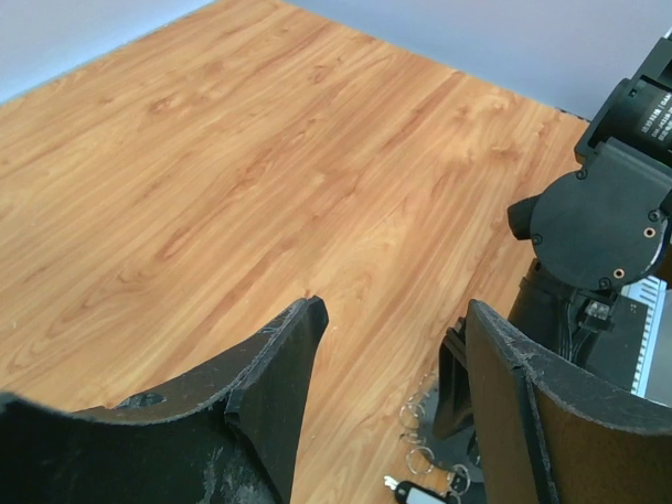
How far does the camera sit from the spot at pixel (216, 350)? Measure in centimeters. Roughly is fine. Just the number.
46

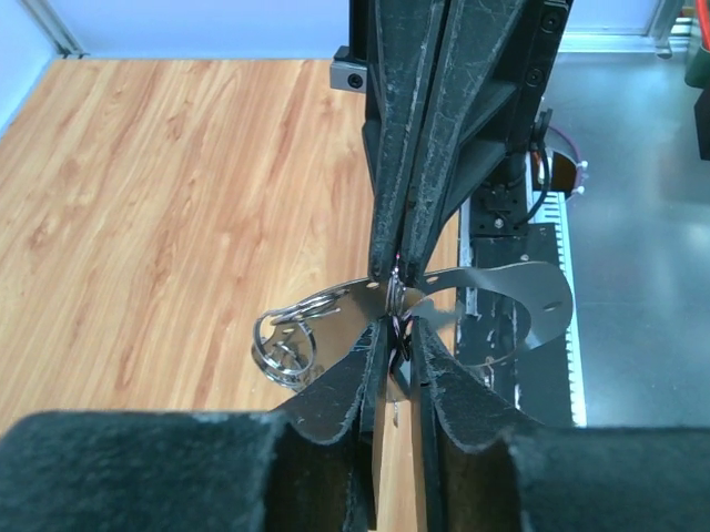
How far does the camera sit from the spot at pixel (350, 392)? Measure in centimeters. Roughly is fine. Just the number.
9

